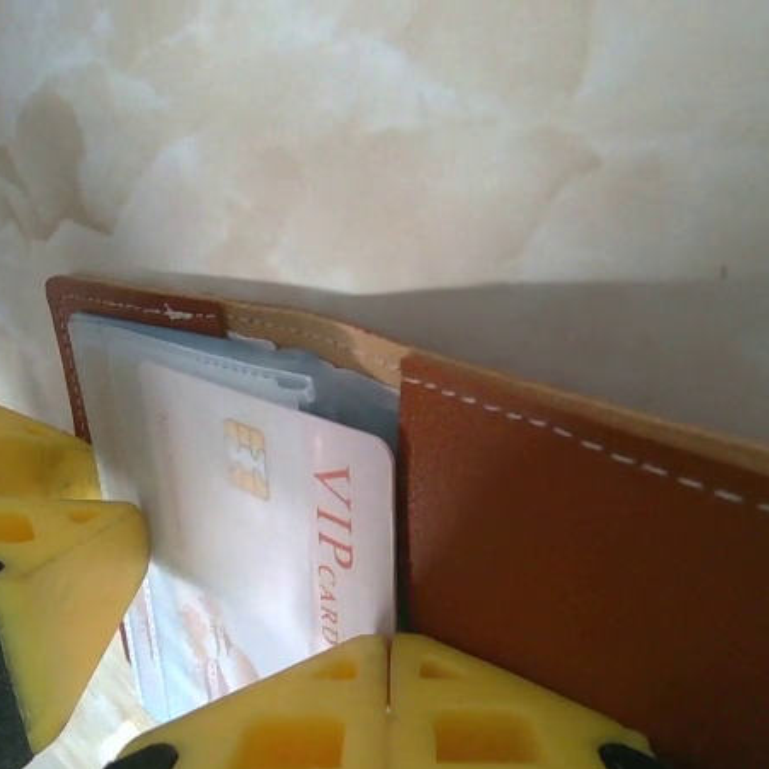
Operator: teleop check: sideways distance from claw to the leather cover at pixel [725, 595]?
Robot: Right 3.0 centimeters.
